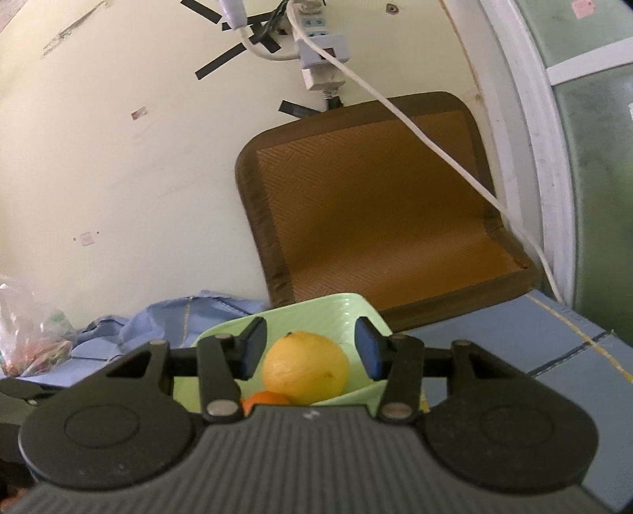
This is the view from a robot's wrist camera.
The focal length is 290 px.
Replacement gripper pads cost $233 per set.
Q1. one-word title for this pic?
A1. Gripper

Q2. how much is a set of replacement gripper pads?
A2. A set costs $233.

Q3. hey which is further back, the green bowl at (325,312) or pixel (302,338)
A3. The green bowl at (325,312).

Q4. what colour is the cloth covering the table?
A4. It's blue.

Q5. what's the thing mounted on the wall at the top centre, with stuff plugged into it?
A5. It's a white power strip with a cable running from it.

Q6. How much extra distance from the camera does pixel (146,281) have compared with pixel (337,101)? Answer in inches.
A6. Around 3.4 in.

